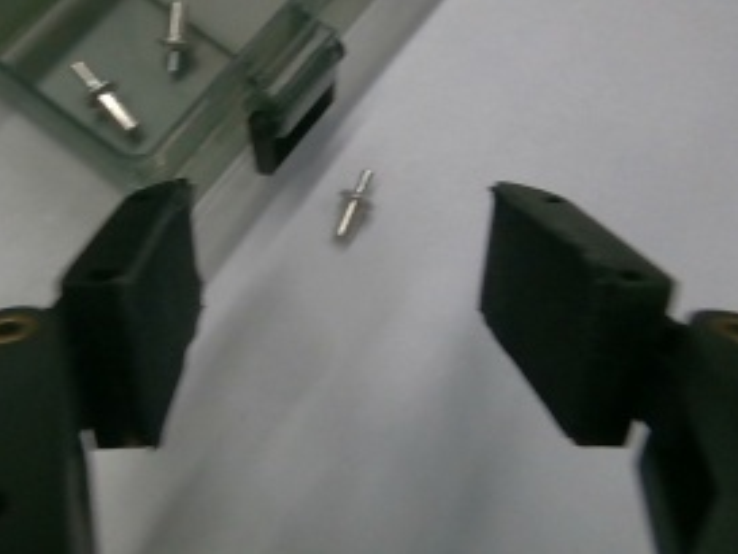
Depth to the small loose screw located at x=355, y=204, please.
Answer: About 14.3 cm from the camera.
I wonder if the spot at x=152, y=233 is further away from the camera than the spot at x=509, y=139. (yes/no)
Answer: No.
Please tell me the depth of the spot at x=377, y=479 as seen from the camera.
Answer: I'd estimate 13.1 cm.
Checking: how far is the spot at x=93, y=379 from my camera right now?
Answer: It's roughly 7.5 cm from the lens.
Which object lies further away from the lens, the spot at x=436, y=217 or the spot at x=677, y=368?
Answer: The spot at x=436, y=217 is deeper.
